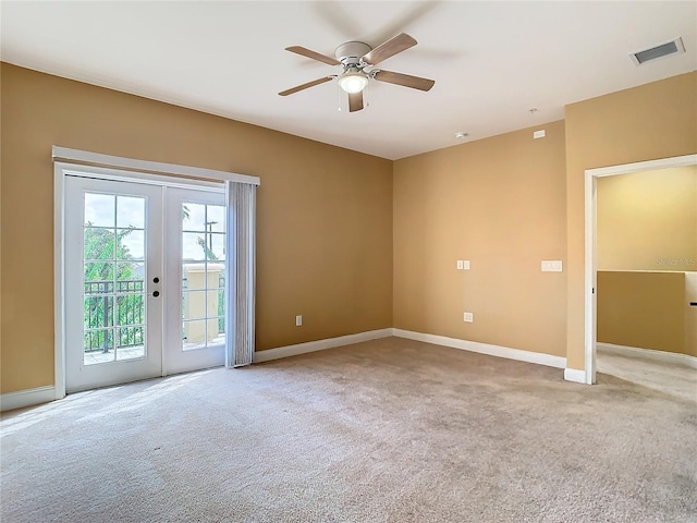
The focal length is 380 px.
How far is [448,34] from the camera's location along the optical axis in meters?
2.73

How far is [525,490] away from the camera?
207 cm

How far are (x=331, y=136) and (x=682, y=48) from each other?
3543 mm

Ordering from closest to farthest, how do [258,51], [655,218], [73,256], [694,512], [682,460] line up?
[694,512]
[682,460]
[258,51]
[73,256]
[655,218]

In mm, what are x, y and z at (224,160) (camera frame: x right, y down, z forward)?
(-1439, -1173, 4438)

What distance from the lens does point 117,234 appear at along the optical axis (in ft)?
12.5

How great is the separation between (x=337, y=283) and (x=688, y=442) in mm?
3972

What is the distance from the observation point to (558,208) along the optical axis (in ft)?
14.7

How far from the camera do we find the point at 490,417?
3.02m

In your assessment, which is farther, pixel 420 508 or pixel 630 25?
pixel 630 25

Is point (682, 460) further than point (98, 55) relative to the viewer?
No

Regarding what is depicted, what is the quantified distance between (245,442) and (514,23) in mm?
3412

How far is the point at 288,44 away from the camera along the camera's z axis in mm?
2873

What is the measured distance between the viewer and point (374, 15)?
8.24 ft

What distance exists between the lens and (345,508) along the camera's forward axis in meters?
1.93

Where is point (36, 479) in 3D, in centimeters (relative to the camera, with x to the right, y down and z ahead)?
(-178, 125, 218)

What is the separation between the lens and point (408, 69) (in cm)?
327

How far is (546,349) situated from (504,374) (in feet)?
2.62

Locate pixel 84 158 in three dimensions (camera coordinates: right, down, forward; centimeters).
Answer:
(-242, -94, 350)

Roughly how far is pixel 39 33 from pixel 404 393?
4.07 m

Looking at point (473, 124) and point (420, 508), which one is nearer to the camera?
point (420, 508)

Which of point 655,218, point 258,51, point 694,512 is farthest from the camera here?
point 655,218

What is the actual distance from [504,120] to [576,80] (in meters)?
1.07
